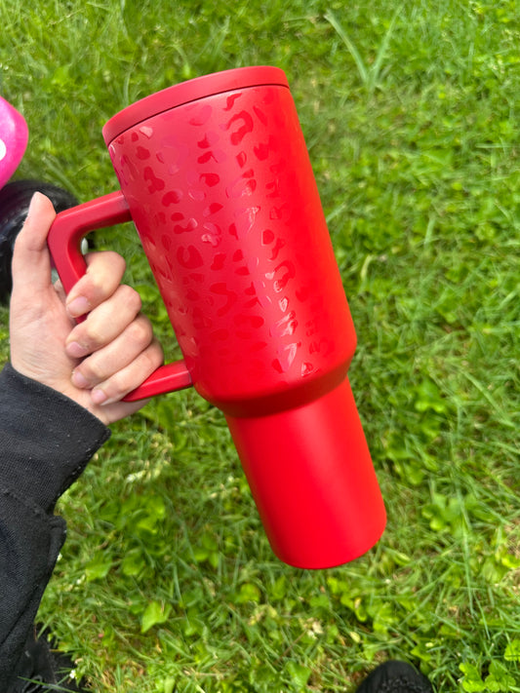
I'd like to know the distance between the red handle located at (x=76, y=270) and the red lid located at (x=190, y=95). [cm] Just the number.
12.8
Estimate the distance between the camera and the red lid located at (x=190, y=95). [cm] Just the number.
38.5
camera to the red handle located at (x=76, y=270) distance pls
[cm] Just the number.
45.4
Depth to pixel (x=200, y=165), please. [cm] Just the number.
39.0
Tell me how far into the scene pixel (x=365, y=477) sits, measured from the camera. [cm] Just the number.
49.0
